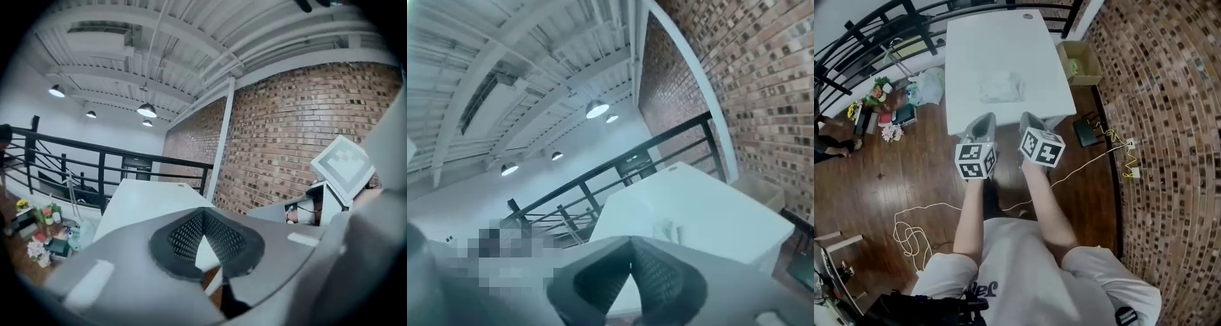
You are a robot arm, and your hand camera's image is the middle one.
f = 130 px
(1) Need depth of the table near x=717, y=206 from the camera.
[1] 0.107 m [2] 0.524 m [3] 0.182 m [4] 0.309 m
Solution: 4
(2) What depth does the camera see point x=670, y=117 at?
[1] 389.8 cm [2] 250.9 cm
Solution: 2
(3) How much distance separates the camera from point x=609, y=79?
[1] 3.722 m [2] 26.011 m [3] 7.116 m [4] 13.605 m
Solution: 1
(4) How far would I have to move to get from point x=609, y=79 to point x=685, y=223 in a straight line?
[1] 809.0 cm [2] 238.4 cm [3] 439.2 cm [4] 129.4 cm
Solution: 3
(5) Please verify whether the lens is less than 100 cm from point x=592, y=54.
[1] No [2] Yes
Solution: 1
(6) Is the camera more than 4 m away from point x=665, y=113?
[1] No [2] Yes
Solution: 1
